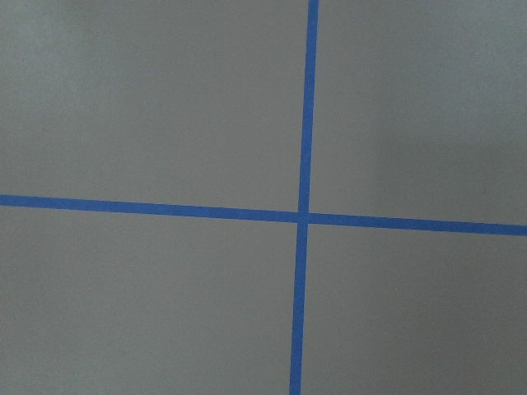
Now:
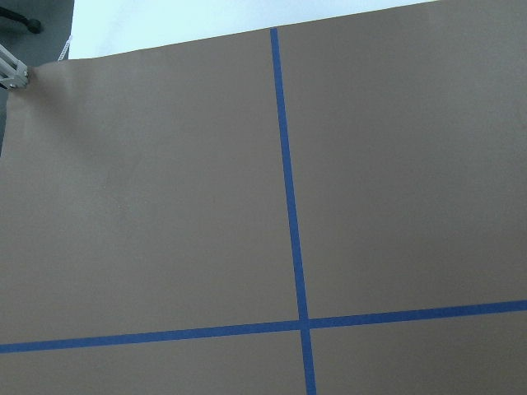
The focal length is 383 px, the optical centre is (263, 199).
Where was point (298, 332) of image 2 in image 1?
[295, 224]
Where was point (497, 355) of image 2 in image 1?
[496, 276]
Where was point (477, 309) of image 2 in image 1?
[487, 227]
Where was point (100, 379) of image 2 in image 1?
[48, 247]
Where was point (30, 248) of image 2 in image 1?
out of view
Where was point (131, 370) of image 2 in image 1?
[89, 241]
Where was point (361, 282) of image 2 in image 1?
[374, 182]
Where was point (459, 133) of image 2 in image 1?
[514, 34]
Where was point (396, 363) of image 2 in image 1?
[394, 270]
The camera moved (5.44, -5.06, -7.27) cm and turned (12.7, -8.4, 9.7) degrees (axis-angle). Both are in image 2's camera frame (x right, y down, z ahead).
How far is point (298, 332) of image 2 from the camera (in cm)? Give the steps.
Same point in image 1: (295, 224)
Lens distortion: small
Corrected for the turn = (295, 224) rotated by (-12.7, 8.4, -9.7) degrees = (367, 302)
Shift in x = 367 − 298 = 69 px
Pixels from centre = 367 − 263 = 104 px
Depth = (focal length × move right − pixels from centre × move ahead) ÷ shift = (383 × 5.44 − 104 × (-7.27)) ÷ 69 = (2083.52 − (-756.08)) ÷ 69 = 2839.6 ÷ 69 = 41.2 cm
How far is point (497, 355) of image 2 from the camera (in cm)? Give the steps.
Same point in image 1: (496, 276)
Lens distortion: small
Corrected for the turn = (496, 276) rotated by (-12.7, 8.4, -9.7) degrees = (621, 330)
Shift in x = 621 − 497 = 124 px
Pixels from centre = 621 − 263 = 358 px
Depth = (focal length × move right − pixels from centre × move ahead) ÷ shift = (383 × 5.44 − 358 × (-7.27)) ÷ 124 = (2083.52 − (-2602.66)) ÷ 124 = 4686.18 ÷ 124 = 37.8 cm
